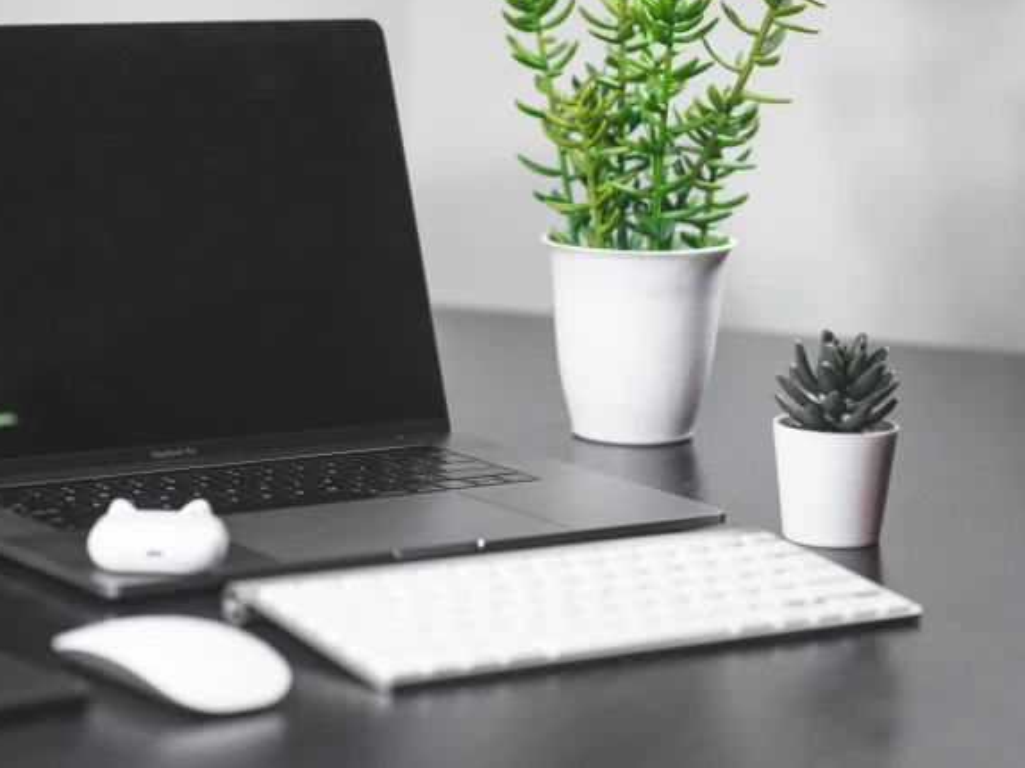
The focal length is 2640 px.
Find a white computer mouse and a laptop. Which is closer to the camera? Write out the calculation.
White computer mouse: pixel (183, 661), depth ≈ 92.4 cm
Laptop: pixel (168, 299), depth ≈ 124.0 cm
Compare the depths: 92.4 < 124.0
Closer: white computer mouse
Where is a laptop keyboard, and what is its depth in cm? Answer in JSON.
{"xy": [254, 484], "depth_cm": 116.8}
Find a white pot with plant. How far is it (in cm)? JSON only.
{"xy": [649, 156], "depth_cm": 136.0}
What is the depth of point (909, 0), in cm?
168.1
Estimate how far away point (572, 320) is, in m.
1.343
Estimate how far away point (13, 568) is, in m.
1.064
